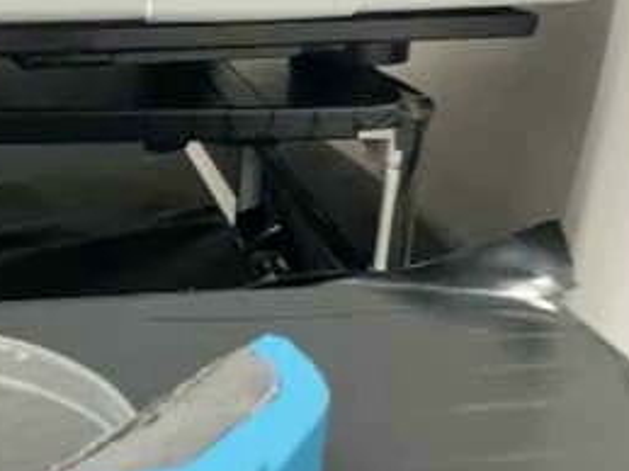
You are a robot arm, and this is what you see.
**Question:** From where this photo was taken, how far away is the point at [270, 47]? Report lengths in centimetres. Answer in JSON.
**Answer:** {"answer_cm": 40.7}

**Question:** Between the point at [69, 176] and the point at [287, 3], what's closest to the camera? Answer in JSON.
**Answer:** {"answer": "point at [287, 3]"}

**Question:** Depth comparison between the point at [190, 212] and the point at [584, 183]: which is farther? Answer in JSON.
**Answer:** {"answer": "point at [190, 212]"}

